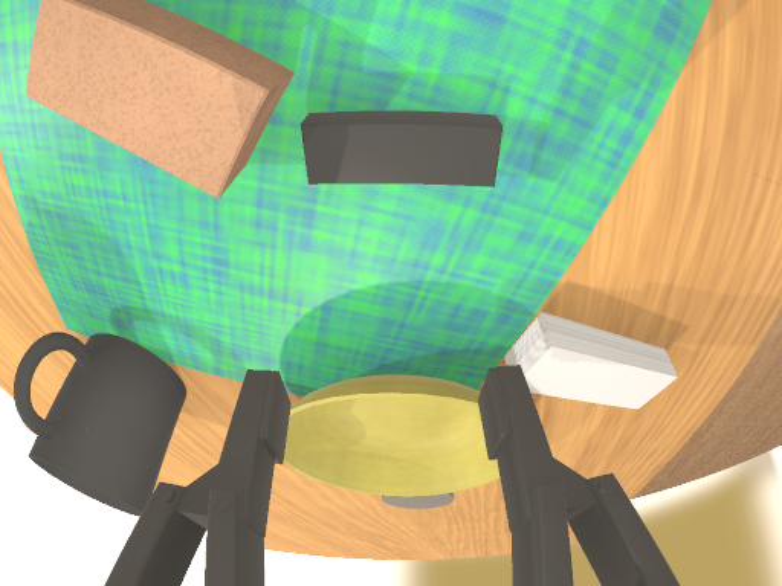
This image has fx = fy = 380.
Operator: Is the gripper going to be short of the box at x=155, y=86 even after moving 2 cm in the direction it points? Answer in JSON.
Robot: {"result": true}
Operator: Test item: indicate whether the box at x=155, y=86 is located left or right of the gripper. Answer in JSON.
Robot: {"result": "left"}
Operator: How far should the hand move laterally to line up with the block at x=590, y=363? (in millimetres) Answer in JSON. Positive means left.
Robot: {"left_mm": -91}
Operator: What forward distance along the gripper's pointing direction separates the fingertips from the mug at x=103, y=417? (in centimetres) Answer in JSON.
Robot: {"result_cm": 1.3}
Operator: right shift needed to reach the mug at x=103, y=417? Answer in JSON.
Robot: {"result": false}
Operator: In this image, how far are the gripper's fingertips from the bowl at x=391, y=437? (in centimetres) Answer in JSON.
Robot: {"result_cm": 14.4}
